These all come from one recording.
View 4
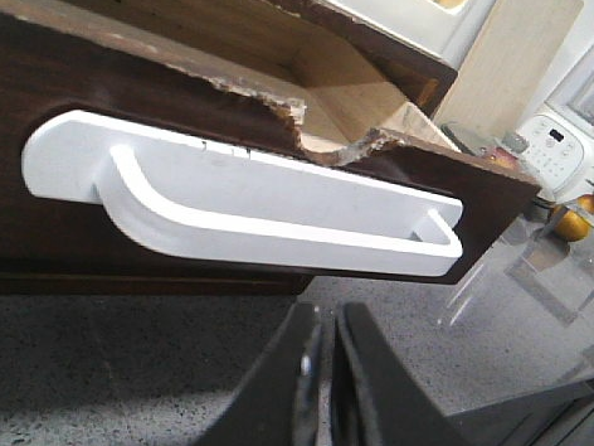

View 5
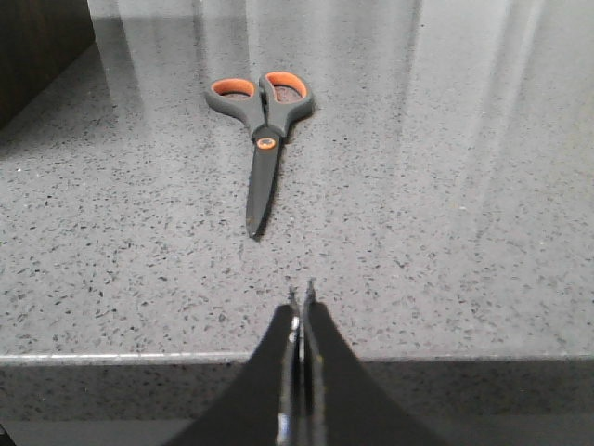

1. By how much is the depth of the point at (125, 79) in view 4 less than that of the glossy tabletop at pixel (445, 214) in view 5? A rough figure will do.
6cm
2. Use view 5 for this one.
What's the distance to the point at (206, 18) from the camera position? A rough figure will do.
55cm
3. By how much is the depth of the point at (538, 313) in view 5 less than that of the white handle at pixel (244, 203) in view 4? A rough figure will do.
4cm
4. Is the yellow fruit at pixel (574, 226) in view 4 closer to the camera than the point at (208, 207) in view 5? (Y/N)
N
